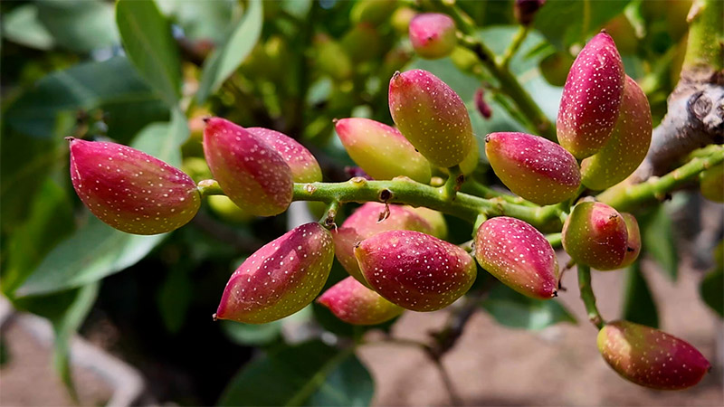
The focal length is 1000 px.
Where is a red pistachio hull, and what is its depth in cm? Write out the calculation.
Pixel: (131, 188)
Endpoints: (71, 161), (194, 215)
Span in the image = sqrt((194 - 71)**2 + (215 - 161)**2) = 134 px
Physical span ~ 2.3 cm
Distance from the camera = focal length * physical span / span in the image = 1000 * 2.3 / 134 = 17.2 cm
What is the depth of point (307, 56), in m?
0.36
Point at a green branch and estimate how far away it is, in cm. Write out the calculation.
Pixel: (589, 297)
Endpoints: (579, 264), (598, 328)
Span in the image = sqrt((598 - 579)**2 + (328 - 264)**2) = 67 px
Physical span ~ 1.3 cm
Distance from the camera = focal length * physical span / span in the image = 1000 * 1.3 / 67 = 19.4 cm
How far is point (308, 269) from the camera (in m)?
0.17
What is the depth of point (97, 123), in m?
0.33
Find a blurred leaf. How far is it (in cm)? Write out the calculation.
Pixel: (102, 238)
Endpoints: (35, 294), (187, 127)
Span in the image = sqrt((187 - 35)**2 + (294 - 127)**2) = 226 px
Physical span ~ 6.0 cm
Distance from the camera = focal length * physical span / span in the image = 1000 * 6.0 / 226 = 26.5 cm
